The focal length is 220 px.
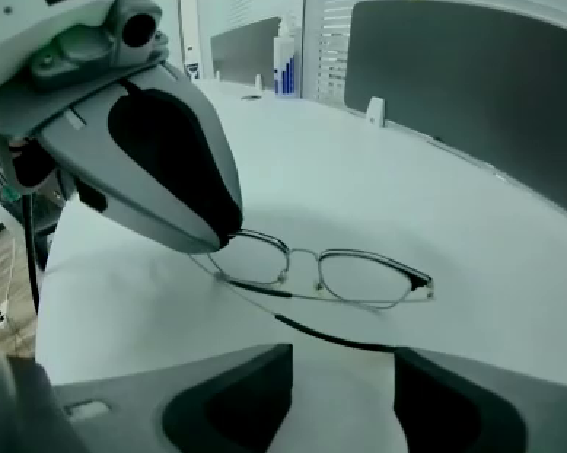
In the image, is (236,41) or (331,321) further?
(236,41)

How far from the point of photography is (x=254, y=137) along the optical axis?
1.330ft

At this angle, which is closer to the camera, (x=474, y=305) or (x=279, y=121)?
(x=474, y=305)

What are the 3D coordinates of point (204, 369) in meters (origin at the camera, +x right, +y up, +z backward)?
(-0.033, -0.054, -0.077)

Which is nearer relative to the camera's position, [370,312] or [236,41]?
[370,312]

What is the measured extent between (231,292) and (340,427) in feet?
0.387

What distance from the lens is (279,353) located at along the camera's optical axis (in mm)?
99

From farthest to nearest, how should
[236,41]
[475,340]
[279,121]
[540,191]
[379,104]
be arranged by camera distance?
[236,41] → [279,121] → [379,104] → [540,191] → [475,340]

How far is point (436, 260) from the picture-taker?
0.160 metres

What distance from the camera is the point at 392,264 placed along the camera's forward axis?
0.165m

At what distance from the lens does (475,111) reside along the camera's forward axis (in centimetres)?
24.3

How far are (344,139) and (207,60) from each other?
1.243 m

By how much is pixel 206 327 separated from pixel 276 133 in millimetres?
366

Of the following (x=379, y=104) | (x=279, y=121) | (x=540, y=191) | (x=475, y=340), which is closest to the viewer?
(x=475, y=340)

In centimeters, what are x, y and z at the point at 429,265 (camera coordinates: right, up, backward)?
(12.2, -3.4, -15.8)

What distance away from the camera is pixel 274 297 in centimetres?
16.0

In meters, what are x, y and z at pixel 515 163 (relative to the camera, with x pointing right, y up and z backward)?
(0.352, 0.107, -0.216)

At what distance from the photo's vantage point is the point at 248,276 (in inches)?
7.01

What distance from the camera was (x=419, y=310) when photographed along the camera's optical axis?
131 millimetres

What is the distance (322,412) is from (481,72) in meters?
0.454

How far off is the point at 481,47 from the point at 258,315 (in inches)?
17.83

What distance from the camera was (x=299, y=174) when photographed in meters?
0.289

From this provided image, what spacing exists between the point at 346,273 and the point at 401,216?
0.098 meters
